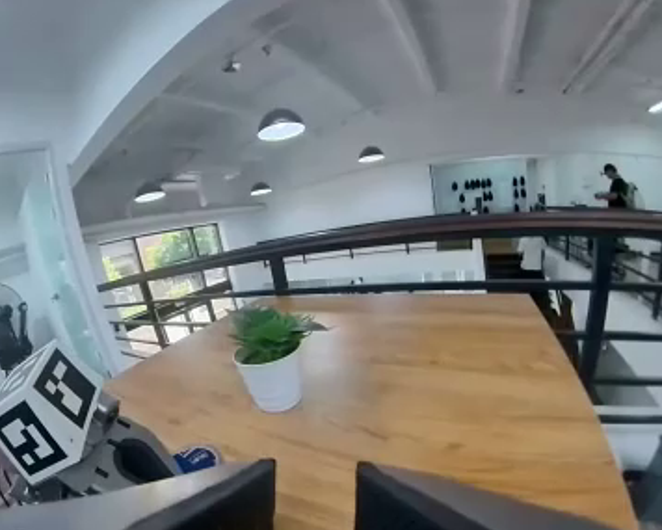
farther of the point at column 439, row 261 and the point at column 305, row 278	the point at column 305, row 278
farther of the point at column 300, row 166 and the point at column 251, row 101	the point at column 300, row 166
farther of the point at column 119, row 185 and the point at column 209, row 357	the point at column 119, row 185
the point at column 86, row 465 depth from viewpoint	0.14 metres
